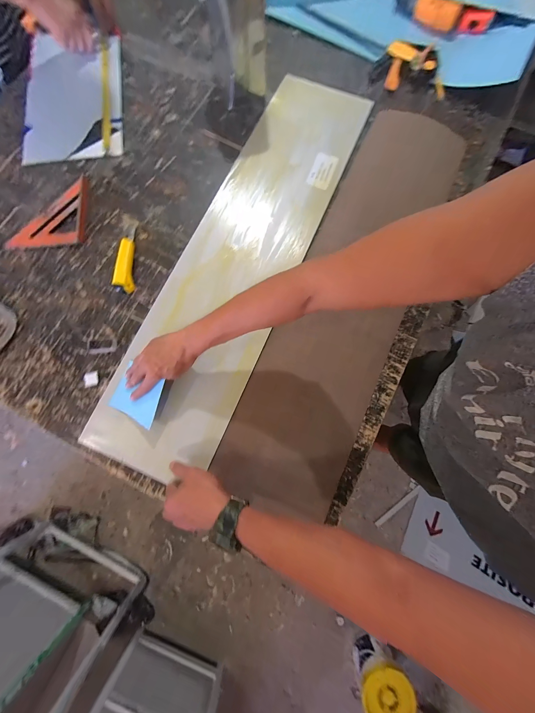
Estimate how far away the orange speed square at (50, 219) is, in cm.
58.2
